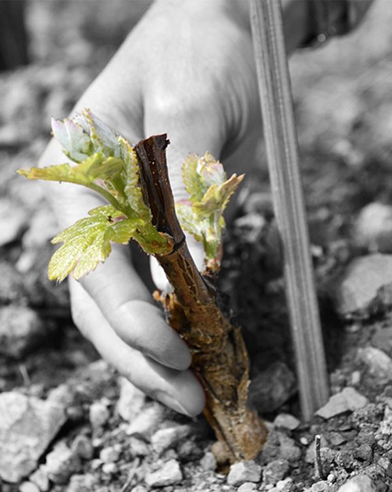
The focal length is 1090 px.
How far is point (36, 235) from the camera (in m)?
0.723
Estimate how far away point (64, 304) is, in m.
0.666
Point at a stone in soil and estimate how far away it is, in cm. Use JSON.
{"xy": [272, 387], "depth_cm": 55.9}
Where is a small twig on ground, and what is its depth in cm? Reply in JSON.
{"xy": [318, 457], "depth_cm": 48.1}
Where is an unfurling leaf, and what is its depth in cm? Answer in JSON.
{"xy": [206, 200], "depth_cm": 46.9}
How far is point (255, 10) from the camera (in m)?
0.504
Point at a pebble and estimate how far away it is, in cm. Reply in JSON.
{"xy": [342, 403], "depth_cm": 53.1}
